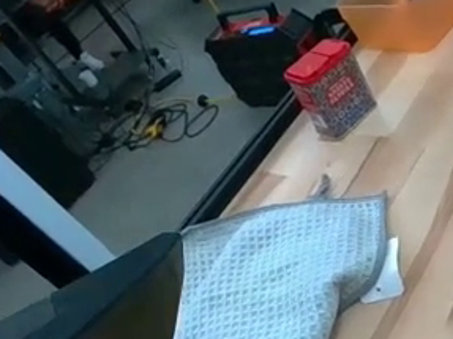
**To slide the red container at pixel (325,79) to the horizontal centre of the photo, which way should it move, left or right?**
Left

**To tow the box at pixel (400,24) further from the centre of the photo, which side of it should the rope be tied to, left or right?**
Right

